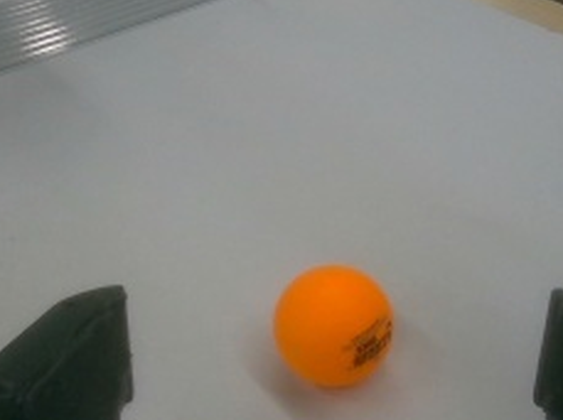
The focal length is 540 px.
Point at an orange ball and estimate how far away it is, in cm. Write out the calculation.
Pixel: (333, 315)
Endpoints: (291, 283), (374, 367)
Span in the image = sqrt((374 - 291)**2 + (367 - 283)**2) = 118 px
True span ~ 3.7 cm
Distance = focal length * true span / span in the image = 540 * 3.7 / 118 = 16.9 cm
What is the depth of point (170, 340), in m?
0.204
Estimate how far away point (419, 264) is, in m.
0.229
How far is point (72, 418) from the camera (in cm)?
7.4
